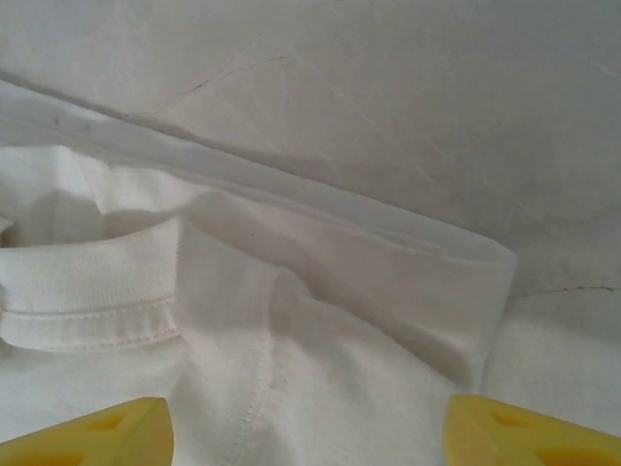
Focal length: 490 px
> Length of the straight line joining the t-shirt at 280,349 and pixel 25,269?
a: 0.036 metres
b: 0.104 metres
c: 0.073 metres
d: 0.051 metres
c
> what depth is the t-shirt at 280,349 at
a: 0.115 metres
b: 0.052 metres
a
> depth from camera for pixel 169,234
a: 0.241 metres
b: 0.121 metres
b
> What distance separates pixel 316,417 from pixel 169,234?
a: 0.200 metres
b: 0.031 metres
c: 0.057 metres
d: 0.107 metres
c
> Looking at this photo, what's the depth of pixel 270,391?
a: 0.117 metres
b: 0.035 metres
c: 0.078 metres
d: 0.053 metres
a
